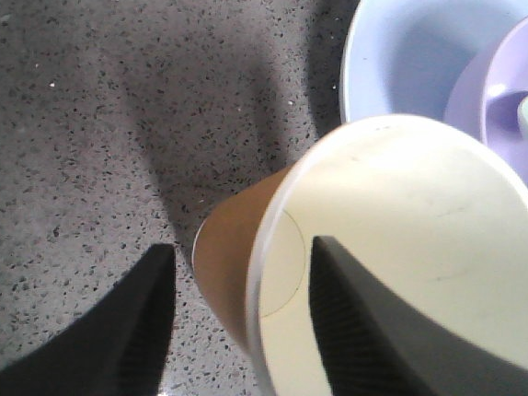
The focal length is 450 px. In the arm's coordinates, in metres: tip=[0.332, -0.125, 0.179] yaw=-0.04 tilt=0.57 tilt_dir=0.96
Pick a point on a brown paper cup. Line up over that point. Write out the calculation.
Brown paper cup: at (212, 264)
Going straight down, the gripper lands at: (243, 267)
Gap right in the picture ≈ 0.003 m
Gap up in the picture ≈ -0.005 m
Picture right, in the arm's axes = (cos(yaw), sin(yaw)) = (cos(-0.04), sin(-0.04)) = (0.999, -0.040)
Picture up, in the arm's axes = (-sin(yaw), cos(yaw)) = (0.040, 0.999)
Move = gap right · picture right + gap up · picture up = 0.003 · (0.999, -0.040) + (-0.005) · (0.040, 0.999) = (0.003, -0.005) m
Target = tip + move = (0.332, -0.125) + (0.003, -0.005) = (0.335, -0.130) m
Distance to move = √(0.003² + (-0.005)²) = 0.006 m
Lined up to begin with (within 0.02 m)? 0.006 < 0.02, so yes
